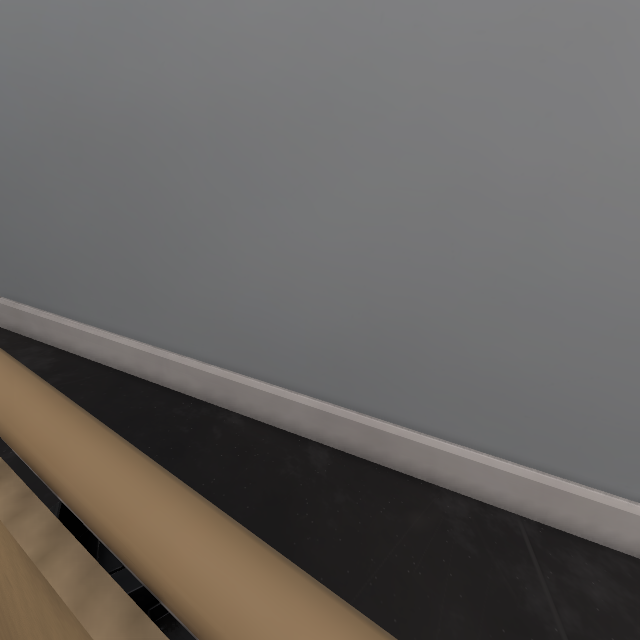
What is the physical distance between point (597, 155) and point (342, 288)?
40.1 centimetres

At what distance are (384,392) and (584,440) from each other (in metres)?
0.34

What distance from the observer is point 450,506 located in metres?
0.53

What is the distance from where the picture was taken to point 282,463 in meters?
0.56

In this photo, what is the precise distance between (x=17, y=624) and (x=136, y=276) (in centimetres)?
74.8

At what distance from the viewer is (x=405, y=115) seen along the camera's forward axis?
428mm

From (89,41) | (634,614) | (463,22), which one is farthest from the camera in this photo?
(89,41)

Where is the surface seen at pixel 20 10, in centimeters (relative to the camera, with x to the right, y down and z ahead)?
(-61.8, -63.8, 57.5)

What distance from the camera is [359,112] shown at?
0.45 meters

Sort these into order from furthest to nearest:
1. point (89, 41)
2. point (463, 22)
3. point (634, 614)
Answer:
1. point (89, 41)
2. point (634, 614)
3. point (463, 22)

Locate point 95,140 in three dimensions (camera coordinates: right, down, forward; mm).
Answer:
(-488, -390, 606)

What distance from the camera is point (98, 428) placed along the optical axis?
0.04 meters

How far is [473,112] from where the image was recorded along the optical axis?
0.40 metres

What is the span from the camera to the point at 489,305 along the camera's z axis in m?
0.47

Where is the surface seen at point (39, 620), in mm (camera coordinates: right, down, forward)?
(-43, 46, 43)

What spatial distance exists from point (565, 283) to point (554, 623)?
1.569ft

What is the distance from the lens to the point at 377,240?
1.606 ft

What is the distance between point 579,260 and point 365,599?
56.8 cm

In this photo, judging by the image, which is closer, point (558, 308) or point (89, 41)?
point (558, 308)

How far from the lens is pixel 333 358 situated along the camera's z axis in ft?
1.90

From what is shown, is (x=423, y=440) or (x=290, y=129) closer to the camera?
(x=290, y=129)

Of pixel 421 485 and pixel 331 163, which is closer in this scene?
pixel 331 163

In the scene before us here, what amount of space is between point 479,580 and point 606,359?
0.39 metres
